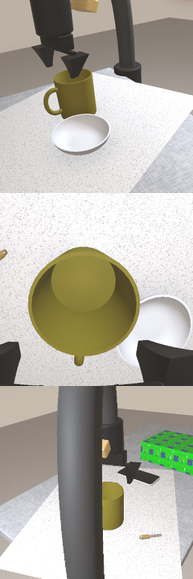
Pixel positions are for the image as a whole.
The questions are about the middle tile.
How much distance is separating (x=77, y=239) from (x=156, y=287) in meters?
0.122

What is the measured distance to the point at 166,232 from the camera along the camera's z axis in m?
0.214

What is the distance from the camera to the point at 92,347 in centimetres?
15.2

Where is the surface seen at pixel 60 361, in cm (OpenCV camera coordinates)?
(-5.6, 11.3, 25.6)

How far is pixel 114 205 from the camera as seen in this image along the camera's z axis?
201 millimetres

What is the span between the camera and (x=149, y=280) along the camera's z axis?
0.756 ft

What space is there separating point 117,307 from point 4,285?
0.495ft

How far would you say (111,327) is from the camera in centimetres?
17.0

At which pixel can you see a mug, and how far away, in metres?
(83, 303), 0.228 metres

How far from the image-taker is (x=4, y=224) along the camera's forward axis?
0.195m

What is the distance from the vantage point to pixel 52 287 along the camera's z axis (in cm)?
21.9

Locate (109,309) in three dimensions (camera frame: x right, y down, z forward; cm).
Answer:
(1.5, 2.3, 20.5)

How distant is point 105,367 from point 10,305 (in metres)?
0.176

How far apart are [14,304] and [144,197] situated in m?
0.223

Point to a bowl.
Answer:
(158, 325)

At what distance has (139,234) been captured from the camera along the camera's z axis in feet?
0.699
